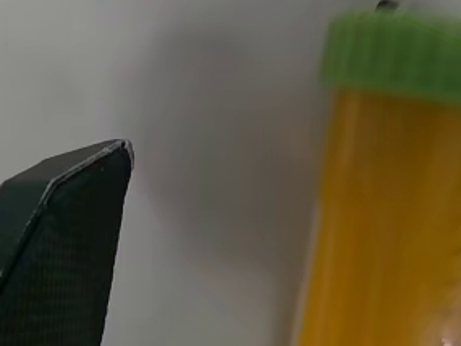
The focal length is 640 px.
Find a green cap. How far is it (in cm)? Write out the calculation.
Location: (397, 52)
Opposite edges: (429, 99), (442, 18)
Apparent size = sqrt((442 - 429)^2 + (99 - 18)^2) = 82 px
Physical size: about 1.2 cm
Depth = focal length * physical size / apparent size = 640 * 1.2 / 82 = 9.4 cm
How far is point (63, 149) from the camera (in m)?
0.116
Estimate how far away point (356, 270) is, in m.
0.096
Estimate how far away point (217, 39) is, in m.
0.120
